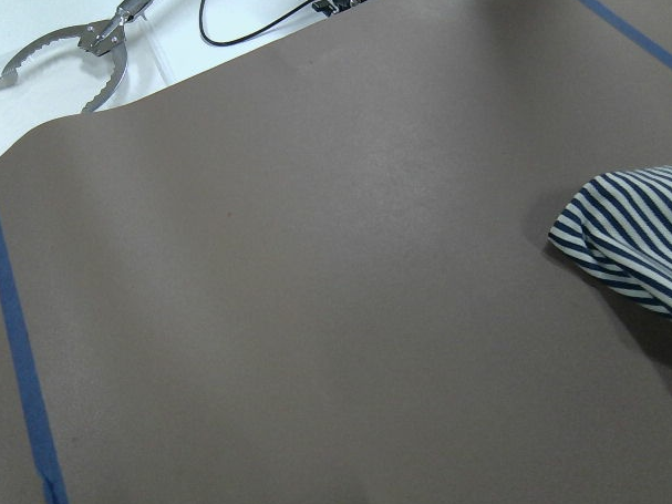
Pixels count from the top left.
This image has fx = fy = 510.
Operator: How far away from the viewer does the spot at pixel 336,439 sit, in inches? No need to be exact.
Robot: Approximately 9 inches.
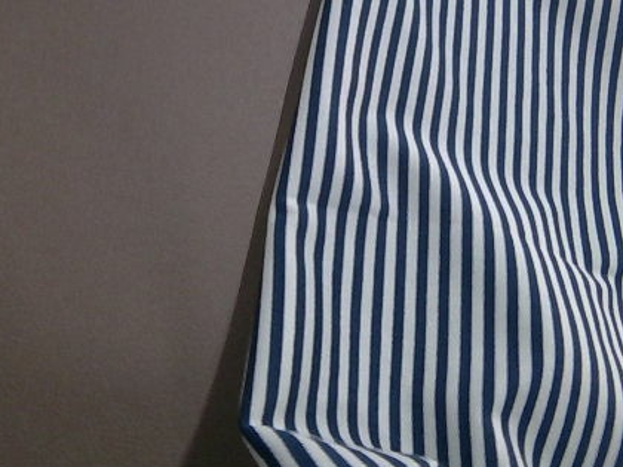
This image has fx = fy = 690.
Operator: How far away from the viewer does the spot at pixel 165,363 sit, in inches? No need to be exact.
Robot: Approximately 7 inches.
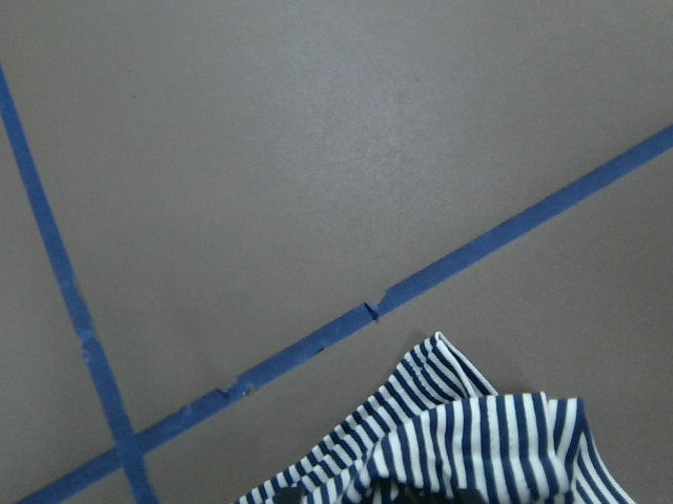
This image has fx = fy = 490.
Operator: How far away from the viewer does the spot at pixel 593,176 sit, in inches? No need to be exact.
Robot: Approximately 9 inches.
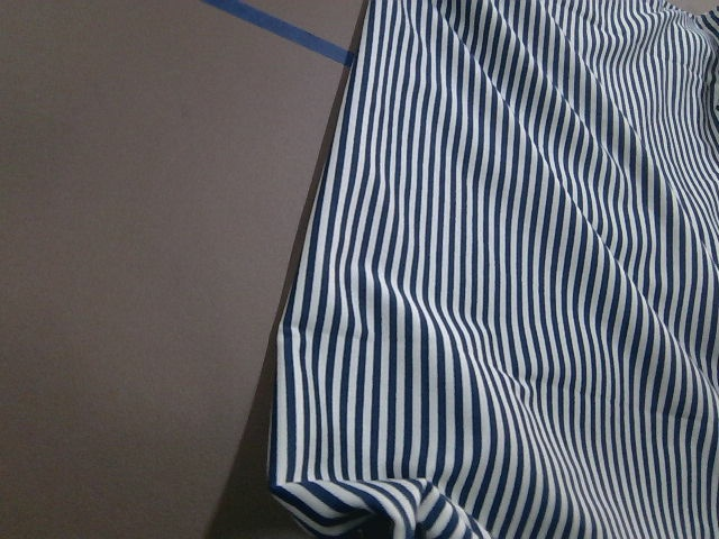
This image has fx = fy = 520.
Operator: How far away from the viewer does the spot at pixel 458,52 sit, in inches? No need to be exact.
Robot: Approximately 11 inches.
